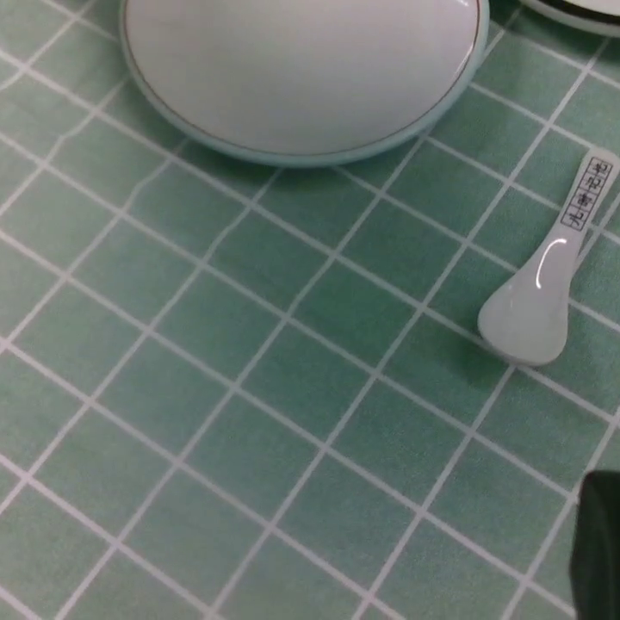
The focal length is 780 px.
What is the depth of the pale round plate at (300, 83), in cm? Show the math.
Actual span ≈ 16.0 cm
Opposite edges: (137, 83), (468, 83)
Span in the image = 468 − 137 = 331 px
Distance = focal length × actual span / span in the image = 780 × 16.0 / 331 = 37.7 cm
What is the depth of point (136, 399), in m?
0.339
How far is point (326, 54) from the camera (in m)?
0.400
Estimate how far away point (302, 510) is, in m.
0.323
